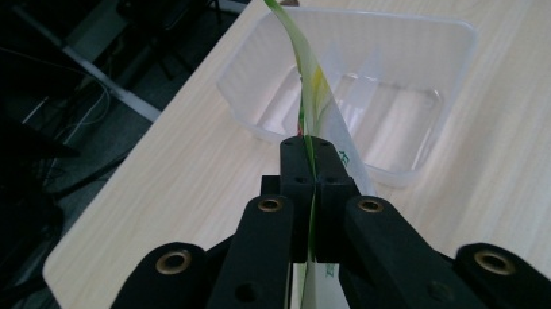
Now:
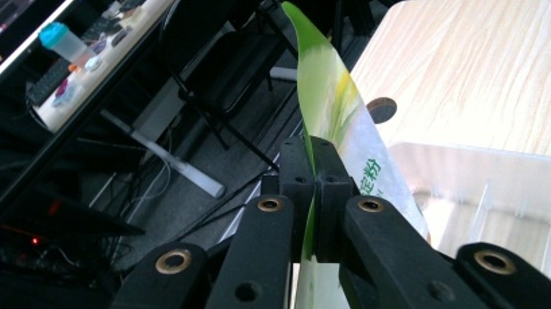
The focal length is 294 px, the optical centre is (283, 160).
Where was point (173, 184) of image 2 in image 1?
[112, 111]
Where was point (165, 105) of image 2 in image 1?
[103, 23]
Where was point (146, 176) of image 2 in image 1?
[83, 102]
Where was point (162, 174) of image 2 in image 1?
[101, 101]
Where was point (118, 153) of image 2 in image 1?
[49, 74]
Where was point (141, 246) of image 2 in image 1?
[76, 170]
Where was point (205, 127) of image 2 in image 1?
[150, 56]
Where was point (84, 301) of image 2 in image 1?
[10, 216]
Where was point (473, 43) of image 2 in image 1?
out of view
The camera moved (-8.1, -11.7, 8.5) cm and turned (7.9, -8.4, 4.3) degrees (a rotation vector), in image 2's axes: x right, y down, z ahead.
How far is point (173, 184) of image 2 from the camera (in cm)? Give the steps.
In image 1: (112, 111)
Lens distortion: small
Without the rotation = (112, 111) rotated by (-7.9, 8.4, -4.3) degrees = (165, 164)
Disparity in y = 164 - 184 = -20 px
Pixels from centre = 164 - 160 = 4 px
Depth = (focal length · move down - pixels from centre · move ahead) / disparity = (294 · (-11.7) - 4 · 8.5) / (-20) = (-3439.8 - 34) / (-20) = -3473.8 / (-20) = 173.7 cm
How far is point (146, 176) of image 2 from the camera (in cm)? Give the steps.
In image 1: (83, 102)
Lens distortion: small
Without the rotation = (83, 102) rotated by (-7.9, 8.4, -4.3) degrees = (141, 158)
Disparity in y = 158 - 176 = -18 px
Pixels from centre = 158 - 160 = -2 px
Depth = (focal length · move down - pixels from centre · move ahead) / disparity = (294 · (-11.7) - (-2) · 8.5) / (-18) = (-3439.8 - (-17)) / (-18) = -3422.8 / (-18) = 190.2 cm
